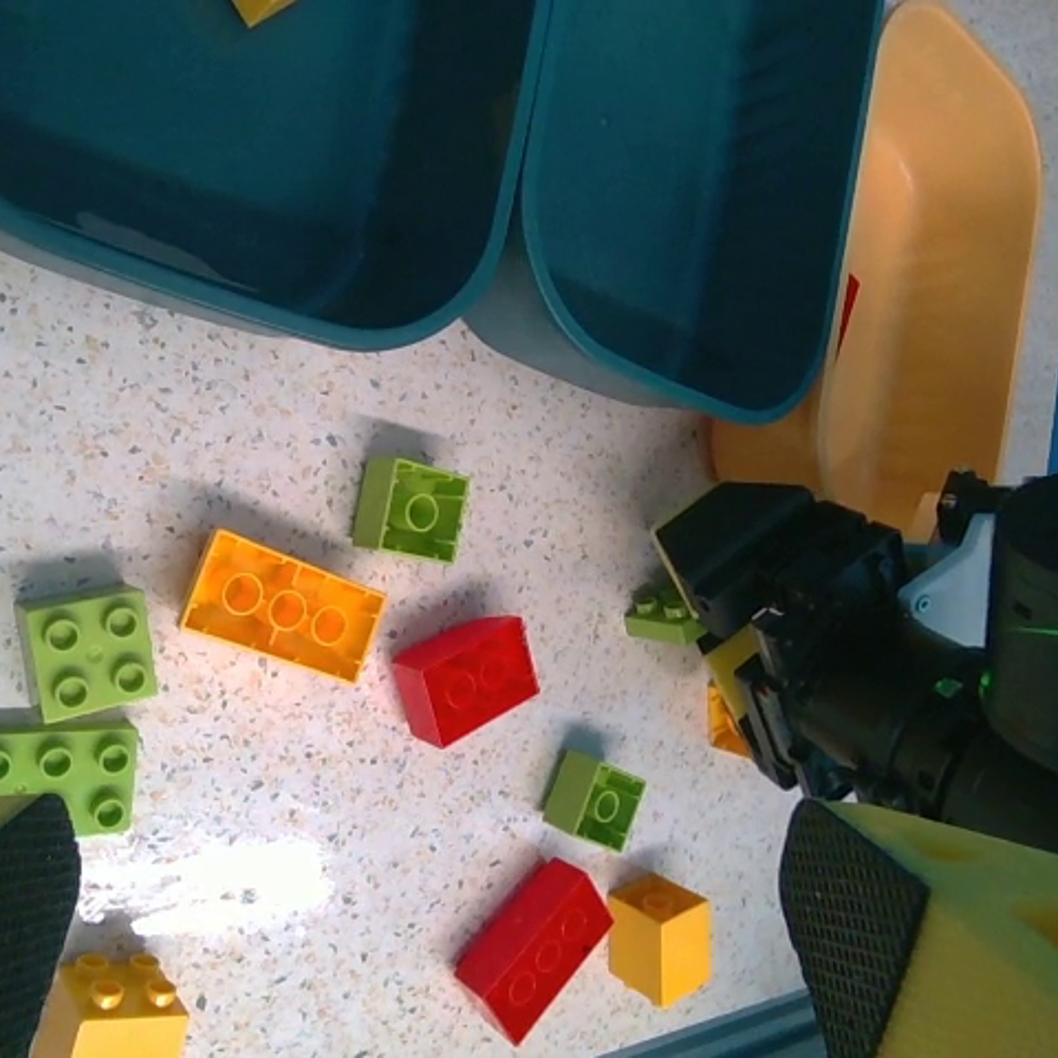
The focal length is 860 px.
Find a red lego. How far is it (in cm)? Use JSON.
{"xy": [536, 942], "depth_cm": 33.2}
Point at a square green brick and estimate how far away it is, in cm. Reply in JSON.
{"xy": [408, 501], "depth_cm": 29.0}
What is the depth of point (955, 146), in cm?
44.8
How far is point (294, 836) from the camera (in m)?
0.296
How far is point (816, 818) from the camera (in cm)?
8.6
